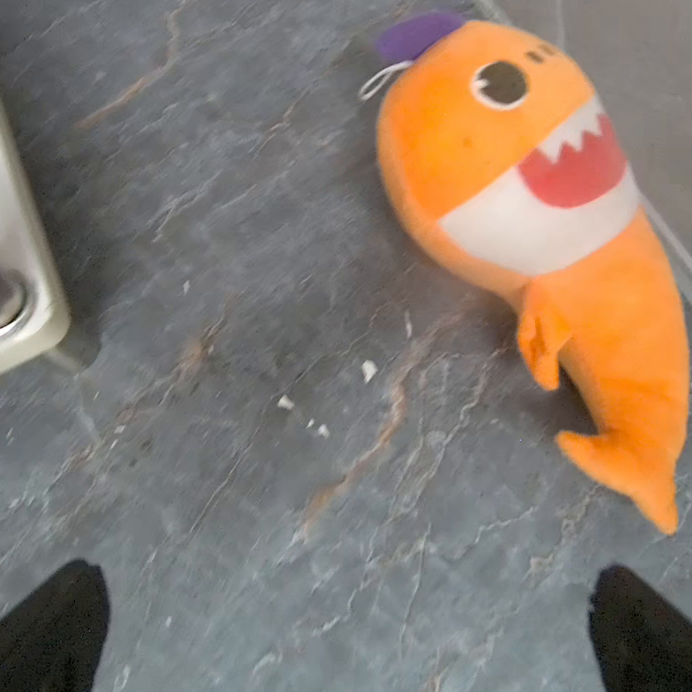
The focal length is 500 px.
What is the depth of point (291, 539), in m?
0.24
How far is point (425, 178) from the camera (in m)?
0.22
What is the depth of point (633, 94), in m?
0.35
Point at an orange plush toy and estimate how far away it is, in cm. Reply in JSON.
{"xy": [517, 160], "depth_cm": 21.0}
